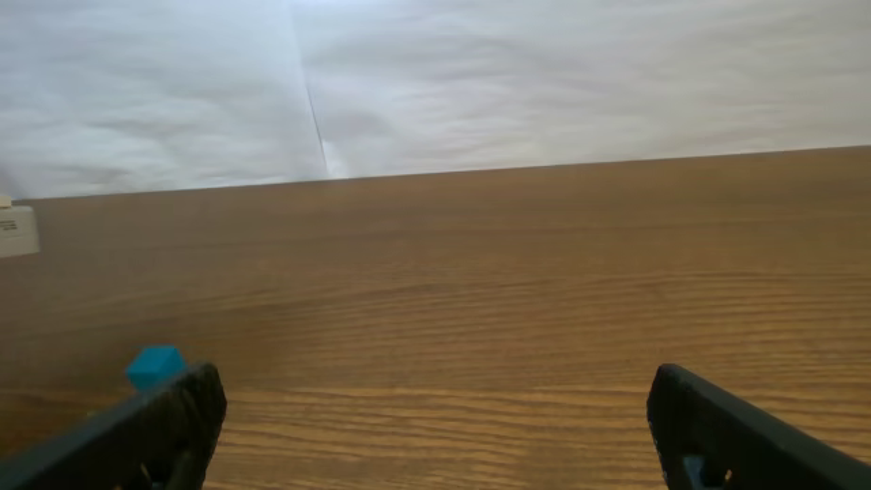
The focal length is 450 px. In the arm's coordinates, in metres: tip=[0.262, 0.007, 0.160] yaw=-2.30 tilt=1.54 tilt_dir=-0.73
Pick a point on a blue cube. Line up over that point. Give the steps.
Blue cube: at (155, 366)
Where the gripper would land: below the image
Error right in the image ≈ -0.227 m
Error up in the image ≈ 0.167 m
Image right, in the arm's axes = (cos(yaw), sin(yaw)) = (cos(-2.30), sin(-2.30)) = (-0.666, -0.746)
Image up, in the arm's axes = (-sin(yaw), cos(yaw)) = (0.746, -0.666)
Move = error right · image right + error up · image up = -0.227 · (-0.666, -0.746) + 0.167 · (0.746, -0.666) = (0.276, 0.058) m
New position = tip + move = (0.262, 0.007) + (0.276, 0.058) = (0.538, 0.065) m
Length of the move = √(0.276² + 0.058²) = 0.282 m
Already lined up (within 0.02 m)? 0.282 ≥ 0.02, so no
